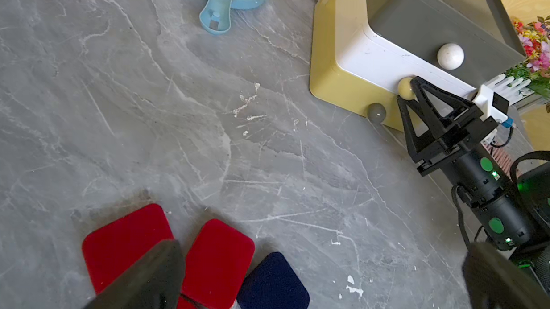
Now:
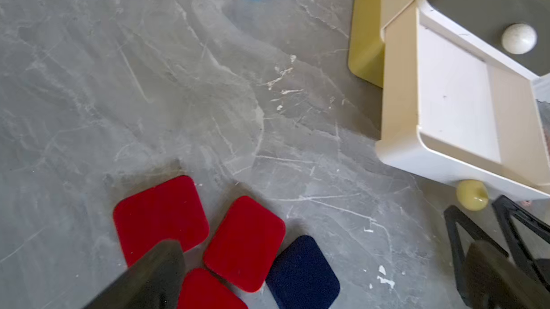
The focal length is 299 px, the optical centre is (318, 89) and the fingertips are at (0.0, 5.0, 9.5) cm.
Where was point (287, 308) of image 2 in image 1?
out of view
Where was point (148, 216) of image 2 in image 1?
[118, 247]
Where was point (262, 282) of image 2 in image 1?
[233, 301]
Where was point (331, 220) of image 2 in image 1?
[299, 236]
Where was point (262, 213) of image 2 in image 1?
[232, 234]
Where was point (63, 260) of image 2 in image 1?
[30, 299]
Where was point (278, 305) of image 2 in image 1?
out of view
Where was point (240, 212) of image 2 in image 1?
[210, 235]
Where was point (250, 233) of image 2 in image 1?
[221, 255]
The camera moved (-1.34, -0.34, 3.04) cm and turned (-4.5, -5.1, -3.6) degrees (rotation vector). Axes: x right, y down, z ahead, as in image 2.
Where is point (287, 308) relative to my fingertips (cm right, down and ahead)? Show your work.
Same point in image 1: out of view, so can't triangulate
Depth ≈ 24.8 cm
Right of the camera ≈ -2.6 cm
Down from the camera ≈ 17.1 cm
From the fingertips = (right, down, depth) - fingertips = (-2.6, 17.1, 24.8) - (0.0, 5.0, 9.5) = (-2.6, 12.1, 15.3) cm
Between the fingers? no
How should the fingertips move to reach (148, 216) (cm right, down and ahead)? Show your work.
Same point in image 1: (118, 247)
Lens distortion: small, but non-square pixels can throw off triangulation
Depth ≈ 22.7 cm
Right of the camera ≈ -12.9 cm
Down from the camera ≈ 9.1 cm
From the fingertips = (right, down, depth) - fingertips = (-12.9, 9.1, 22.7) - (0.0, 5.0, 9.5) = (-12.9, 4.1, 13.2) cm
Between the fingers? no
